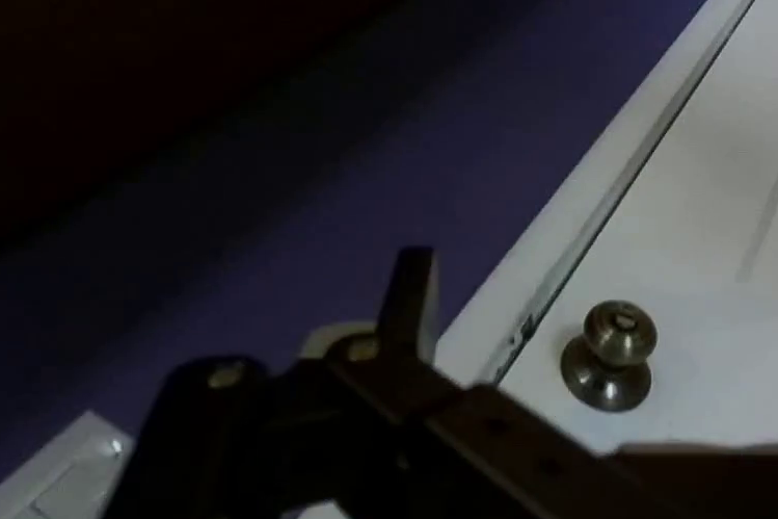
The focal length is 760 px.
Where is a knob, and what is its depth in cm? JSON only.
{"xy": [601, 364], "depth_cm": 55.8}
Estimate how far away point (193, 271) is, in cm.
57.7
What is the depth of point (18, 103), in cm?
51.0
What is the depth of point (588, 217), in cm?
67.0
